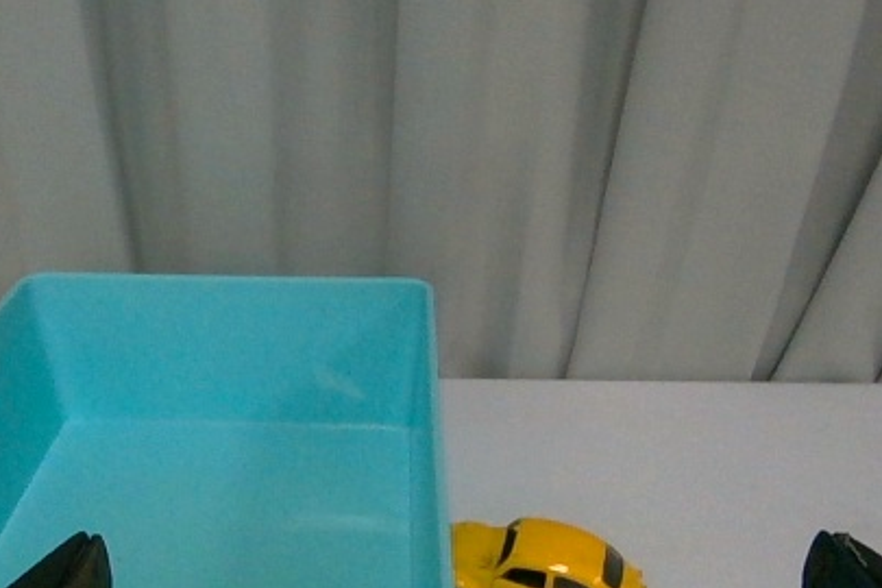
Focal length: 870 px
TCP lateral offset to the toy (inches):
right by 3.0
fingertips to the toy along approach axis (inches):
8.5
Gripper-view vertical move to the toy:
down
